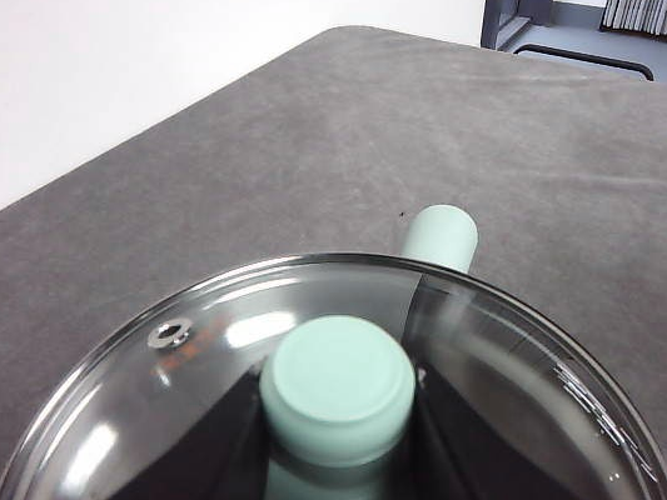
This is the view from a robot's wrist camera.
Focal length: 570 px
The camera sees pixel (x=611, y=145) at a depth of 0.537m.
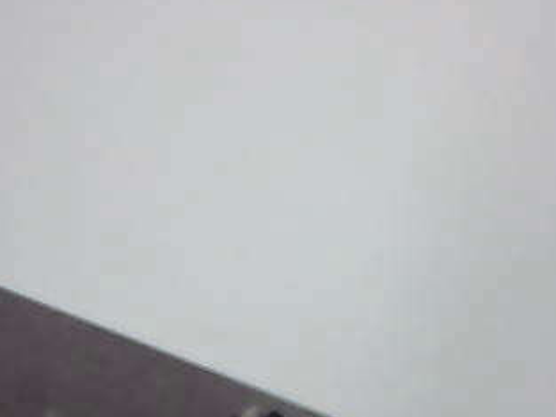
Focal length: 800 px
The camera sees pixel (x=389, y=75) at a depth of 0.759m.
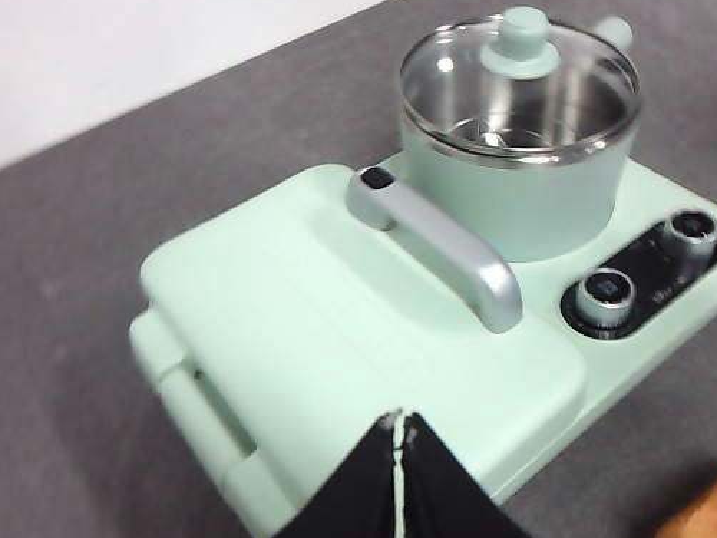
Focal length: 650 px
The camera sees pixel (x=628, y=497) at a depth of 0.374m.
